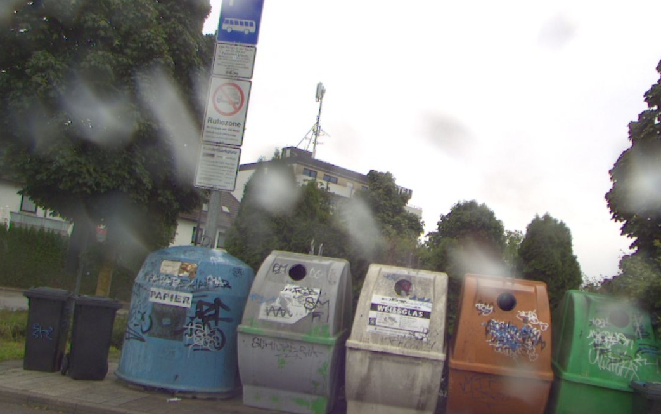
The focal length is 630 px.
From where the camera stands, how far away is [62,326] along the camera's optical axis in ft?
23.7

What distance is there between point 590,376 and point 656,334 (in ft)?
2.60

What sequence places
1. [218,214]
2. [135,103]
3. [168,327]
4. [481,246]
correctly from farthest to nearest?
[218,214], [481,246], [135,103], [168,327]

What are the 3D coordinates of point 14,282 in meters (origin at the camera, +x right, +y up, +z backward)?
(-15.12, -3.58, -31.28)

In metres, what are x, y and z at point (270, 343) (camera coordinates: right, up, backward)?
(-0.61, -1.35, -6.36)

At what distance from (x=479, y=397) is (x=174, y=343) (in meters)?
3.28

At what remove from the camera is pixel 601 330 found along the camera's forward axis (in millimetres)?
5869

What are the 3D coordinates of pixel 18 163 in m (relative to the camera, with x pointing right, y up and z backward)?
(-4.75, 0.59, -10.15)

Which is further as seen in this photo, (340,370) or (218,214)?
(218,214)

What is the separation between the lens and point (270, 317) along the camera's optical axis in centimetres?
641

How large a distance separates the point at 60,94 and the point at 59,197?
185 centimetres

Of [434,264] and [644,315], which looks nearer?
[644,315]

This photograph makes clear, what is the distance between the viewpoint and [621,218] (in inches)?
443

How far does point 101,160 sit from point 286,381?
209 inches

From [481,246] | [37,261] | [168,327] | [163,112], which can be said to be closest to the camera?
[168,327]

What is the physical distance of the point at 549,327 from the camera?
5.96 metres

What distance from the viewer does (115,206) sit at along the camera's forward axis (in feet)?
35.0

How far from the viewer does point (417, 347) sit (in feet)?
20.2

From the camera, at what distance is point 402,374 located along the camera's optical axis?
6186mm

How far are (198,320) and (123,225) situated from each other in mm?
4770

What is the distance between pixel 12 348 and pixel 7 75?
420 cm

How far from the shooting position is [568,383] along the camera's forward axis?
572 centimetres

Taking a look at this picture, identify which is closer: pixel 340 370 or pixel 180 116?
pixel 340 370
